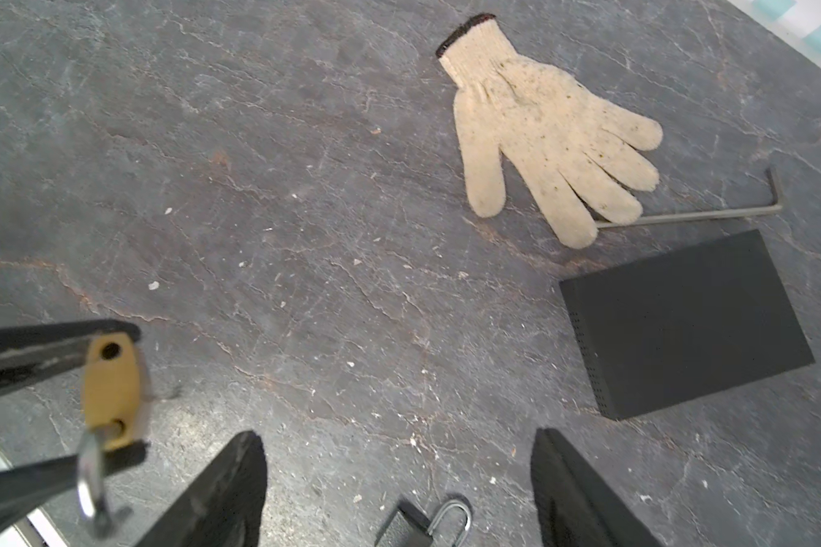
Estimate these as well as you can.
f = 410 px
> Would moving the black box at (684, 322) left or right bring it to the horizontal centre of the image?
Left.
> Which way must the padlock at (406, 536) move to reach the black box at (684, 322), left or right?
Right.
> In this photo, would you say the black box at (684, 322) is down or up from the padlock?
Up.
